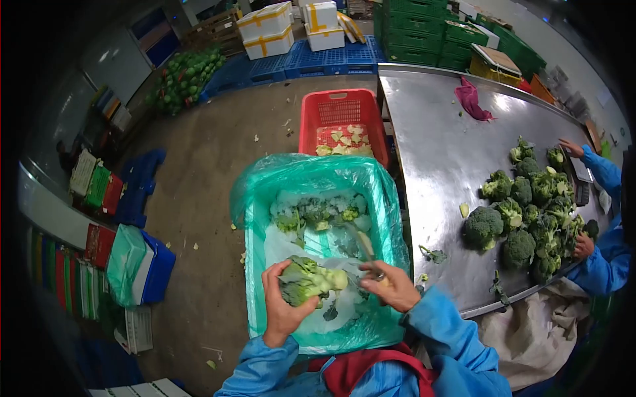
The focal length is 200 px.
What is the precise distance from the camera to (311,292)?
1.039 ft

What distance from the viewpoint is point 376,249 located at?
1.720ft

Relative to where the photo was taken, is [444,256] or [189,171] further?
[189,171]

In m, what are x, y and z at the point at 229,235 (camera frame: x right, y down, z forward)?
(-0.741, 0.288, 1.366)

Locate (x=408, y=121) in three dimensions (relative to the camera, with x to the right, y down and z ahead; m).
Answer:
(0.314, -0.297, 0.713)

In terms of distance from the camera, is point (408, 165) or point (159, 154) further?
point (159, 154)

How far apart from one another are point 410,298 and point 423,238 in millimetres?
292

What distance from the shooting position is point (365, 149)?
1212 millimetres

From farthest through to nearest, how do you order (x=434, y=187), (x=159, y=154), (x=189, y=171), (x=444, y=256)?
1. (x=159, y=154)
2. (x=189, y=171)
3. (x=434, y=187)
4. (x=444, y=256)

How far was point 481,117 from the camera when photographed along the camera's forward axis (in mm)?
661

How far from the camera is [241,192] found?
595 mm

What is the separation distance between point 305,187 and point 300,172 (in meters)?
0.05

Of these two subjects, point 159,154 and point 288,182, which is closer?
point 288,182

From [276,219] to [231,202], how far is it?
0.17m

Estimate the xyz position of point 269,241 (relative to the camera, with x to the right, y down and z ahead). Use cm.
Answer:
(-18.4, 13.7, 60.5)

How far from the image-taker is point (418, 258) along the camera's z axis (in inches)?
20.46

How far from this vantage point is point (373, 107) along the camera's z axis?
1.02 meters

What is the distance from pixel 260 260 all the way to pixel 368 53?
7.745 ft

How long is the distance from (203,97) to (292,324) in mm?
2936

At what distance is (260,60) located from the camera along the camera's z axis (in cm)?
208.8

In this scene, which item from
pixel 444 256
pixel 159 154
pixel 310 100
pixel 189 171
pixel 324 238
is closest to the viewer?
pixel 444 256

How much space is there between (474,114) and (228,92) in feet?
8.32

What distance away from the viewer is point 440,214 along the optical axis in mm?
564
